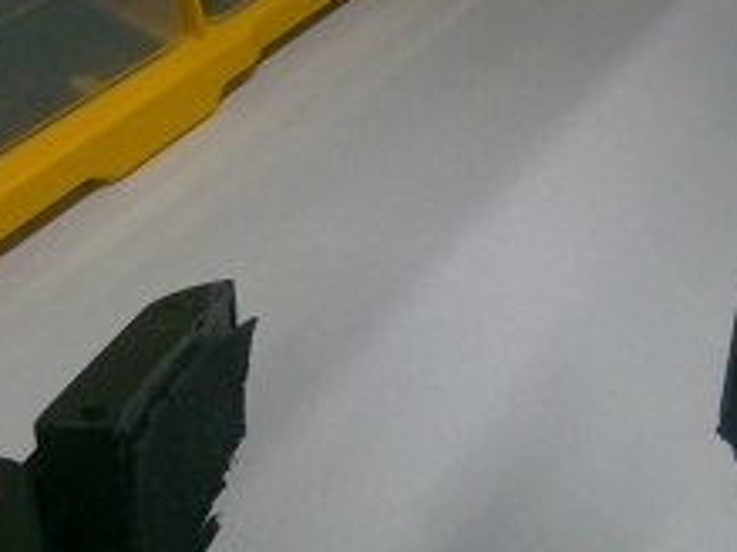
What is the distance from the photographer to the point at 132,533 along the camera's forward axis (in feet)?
0.232

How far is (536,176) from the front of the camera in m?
0.266

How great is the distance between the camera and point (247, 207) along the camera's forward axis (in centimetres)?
26.2

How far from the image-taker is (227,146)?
0.928ft

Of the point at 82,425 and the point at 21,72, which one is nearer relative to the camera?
the point at 82,425

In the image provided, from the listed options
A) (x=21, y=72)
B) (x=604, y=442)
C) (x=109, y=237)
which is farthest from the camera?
(x=109, y=237)

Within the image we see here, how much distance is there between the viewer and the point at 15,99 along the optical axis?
0.237 metres

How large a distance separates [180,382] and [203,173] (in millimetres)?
205

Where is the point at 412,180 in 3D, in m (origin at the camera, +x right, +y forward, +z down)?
(0.016, 0.268, -0.035)

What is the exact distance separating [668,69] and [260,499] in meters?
0.242

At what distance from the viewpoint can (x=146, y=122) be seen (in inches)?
10.58

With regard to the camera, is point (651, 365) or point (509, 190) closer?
point (651, 365)

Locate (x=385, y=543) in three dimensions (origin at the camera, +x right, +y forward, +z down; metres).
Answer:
(0.005, 0.185, 0.068)

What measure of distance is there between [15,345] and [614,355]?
18.2 cm

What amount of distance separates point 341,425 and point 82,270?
0.104 meters

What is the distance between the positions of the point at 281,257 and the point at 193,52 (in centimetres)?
9.0

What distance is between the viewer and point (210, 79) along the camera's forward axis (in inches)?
11.14

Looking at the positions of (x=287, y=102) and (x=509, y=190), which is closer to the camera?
(x=509, y=190)

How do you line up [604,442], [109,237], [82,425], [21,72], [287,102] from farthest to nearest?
[287,102] > [109,237] > [21,72] > [604,442] > [82,425]

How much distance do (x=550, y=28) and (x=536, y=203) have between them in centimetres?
11.2

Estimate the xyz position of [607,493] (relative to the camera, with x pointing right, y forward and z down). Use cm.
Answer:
(6.4, 18.9, 5.8)

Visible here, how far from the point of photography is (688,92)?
294 millimetres

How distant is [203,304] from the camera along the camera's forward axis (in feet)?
0.306
